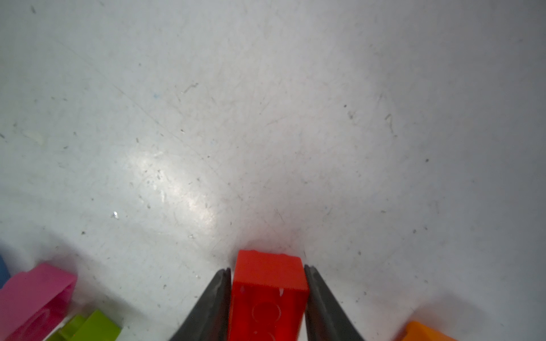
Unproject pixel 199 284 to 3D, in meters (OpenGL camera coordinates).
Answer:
(-0.037, -0.059, -0.105)

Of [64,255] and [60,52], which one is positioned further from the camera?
[64,255]

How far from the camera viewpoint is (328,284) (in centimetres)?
10.6

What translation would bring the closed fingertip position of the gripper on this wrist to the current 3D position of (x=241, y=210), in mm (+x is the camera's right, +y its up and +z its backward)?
(-13, 32, 0)

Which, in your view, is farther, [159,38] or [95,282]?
[95,282]

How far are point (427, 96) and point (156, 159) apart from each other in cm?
12.4

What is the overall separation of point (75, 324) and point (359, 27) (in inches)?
7.43

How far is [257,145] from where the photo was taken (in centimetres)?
8.8

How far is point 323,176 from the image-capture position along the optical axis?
0.092 metres

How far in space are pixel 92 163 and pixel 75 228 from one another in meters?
0.035

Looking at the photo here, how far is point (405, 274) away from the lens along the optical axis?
0.105 meters

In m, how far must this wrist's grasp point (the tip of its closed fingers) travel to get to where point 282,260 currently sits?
0.012

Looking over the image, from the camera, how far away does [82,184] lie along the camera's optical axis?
90mm

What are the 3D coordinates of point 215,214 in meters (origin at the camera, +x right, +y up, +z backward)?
(-0.025, -0.021, -0.096)

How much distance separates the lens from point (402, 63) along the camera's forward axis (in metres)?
0.081

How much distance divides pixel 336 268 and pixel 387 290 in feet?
0.110

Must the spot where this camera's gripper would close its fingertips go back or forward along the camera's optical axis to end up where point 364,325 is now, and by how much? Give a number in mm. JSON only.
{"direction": "forward", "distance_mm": 18}

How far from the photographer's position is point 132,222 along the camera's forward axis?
9.6 cm

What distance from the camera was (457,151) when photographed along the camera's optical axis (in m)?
0.090

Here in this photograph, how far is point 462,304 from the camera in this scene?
110 millimetres

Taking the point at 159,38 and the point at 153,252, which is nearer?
the point at 159,38

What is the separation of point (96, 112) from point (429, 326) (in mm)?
206

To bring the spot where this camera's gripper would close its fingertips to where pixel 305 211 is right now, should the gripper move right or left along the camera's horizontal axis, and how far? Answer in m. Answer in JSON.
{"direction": "right", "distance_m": 0.019}

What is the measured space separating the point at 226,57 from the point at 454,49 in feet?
0.312

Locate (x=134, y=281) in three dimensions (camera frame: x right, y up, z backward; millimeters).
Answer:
(-72, -56, -104)
